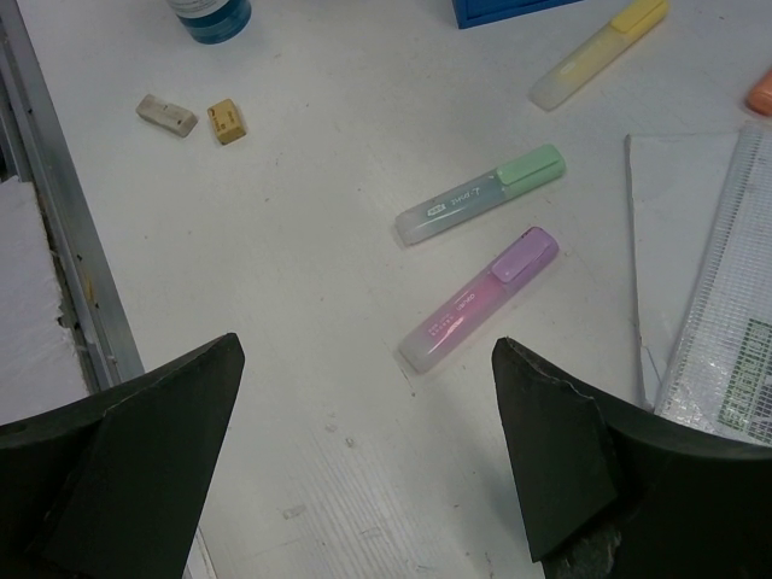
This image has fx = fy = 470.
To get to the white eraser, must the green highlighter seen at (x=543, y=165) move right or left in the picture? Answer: left
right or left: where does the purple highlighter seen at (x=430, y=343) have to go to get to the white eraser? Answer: left
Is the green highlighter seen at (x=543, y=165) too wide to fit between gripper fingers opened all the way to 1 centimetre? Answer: Yes
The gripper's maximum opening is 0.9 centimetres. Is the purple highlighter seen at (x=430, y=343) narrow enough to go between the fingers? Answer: No
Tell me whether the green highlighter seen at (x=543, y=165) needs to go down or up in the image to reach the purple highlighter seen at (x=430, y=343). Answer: down
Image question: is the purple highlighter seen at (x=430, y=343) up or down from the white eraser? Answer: down
